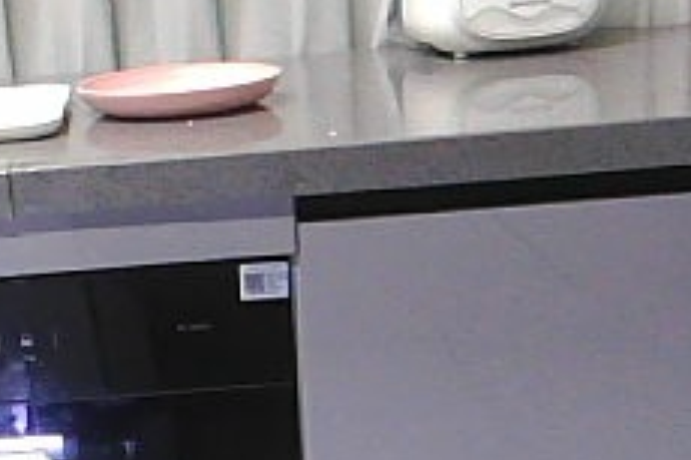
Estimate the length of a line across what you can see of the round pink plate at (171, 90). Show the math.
Actual size ~ 18.3 cm
Endpoints: (79, 95), (274, 86)
Size in pixels = sqrt((274 - 79)**2 + (95 - 86)**2) = 195 px
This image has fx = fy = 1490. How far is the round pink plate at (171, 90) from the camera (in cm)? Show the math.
Distance from the camera = focal length * actual size / size in pixels = 1490 * 18.3 / 195 = 139.8 cm
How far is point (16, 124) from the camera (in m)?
1.340
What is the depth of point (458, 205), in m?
1.208
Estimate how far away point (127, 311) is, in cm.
124.0
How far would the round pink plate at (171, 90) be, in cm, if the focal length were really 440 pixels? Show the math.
Distance from the camera = focal length * actual size / size in pixels = 440 * 18.3 / 195 = 41.3 cm
